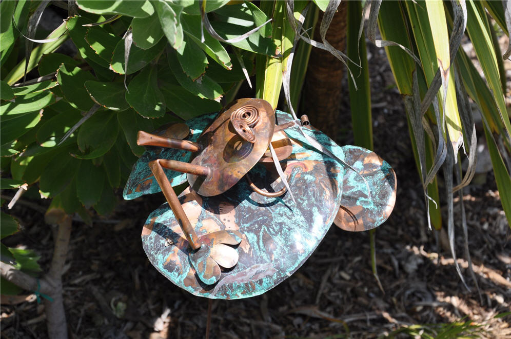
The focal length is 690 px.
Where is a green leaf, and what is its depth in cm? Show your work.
Location: (247, 42)
Edges: (211, 23), (276, 52)
Span in pixels = sqrt((276 - 211)^2 + (52 - 23)^2) = 71 px
Physical span: about 10.0 cm
Depth = focal length * physical span / span in pixels = 690 * 10.0 / 71 = 97.2 cm
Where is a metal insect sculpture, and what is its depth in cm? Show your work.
Location: (251, 197)
Edges: (124, 197), (395, 176)
Span in pixels = sqrt((395 - 124)^2 + (197 - 176)^2) = 272 px
Physical span: about 33.4 cm
Depth = focal length * physical span / span in pixels = 690 * 33.4 / 272 = 84.7 cm
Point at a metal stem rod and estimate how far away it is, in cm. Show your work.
Location: (174, 203)
Edges: (153, 161), (197, 248)
Span in pixels = sqrt((197 - 153)^2 + (248 - 161)^2) = 97 px
Physical span: about 11.4 cm
Depth = focal length * physical span / span in pixels = 690 * 11.4 / 97 = 81.1 cm
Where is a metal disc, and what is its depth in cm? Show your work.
Location: (255, 223)
Edges: (161, 272), (343, 172)
Span in pixels = sqrt((343 - 161)^2 + (272 - 172)^2) = 208 px
Physical span: about 25.3 cm
Depth = focal length * physical span / span in pixels = 690 * 25.3 / 208 = 83.9 cm
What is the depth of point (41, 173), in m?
1.214
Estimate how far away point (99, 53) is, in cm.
99.8
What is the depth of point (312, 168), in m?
0.868
